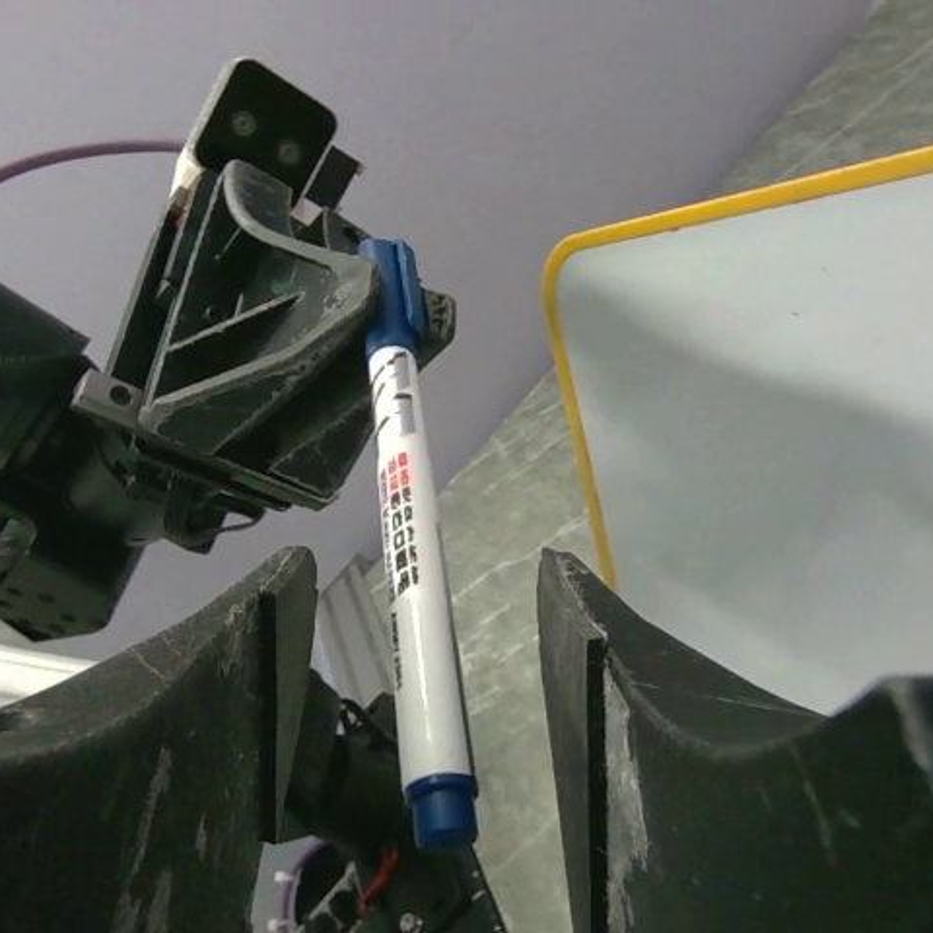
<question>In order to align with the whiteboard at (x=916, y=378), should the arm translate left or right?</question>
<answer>right</answer>
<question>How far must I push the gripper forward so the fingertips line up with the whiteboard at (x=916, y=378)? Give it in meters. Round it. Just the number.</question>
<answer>0.07</answer>
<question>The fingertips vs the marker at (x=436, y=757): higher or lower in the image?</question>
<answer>higher</answer>
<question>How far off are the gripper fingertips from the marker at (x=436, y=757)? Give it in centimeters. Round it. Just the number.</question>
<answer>4</answer>
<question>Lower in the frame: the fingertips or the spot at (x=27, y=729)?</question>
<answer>the spot at (x=27, y=729)</answer>
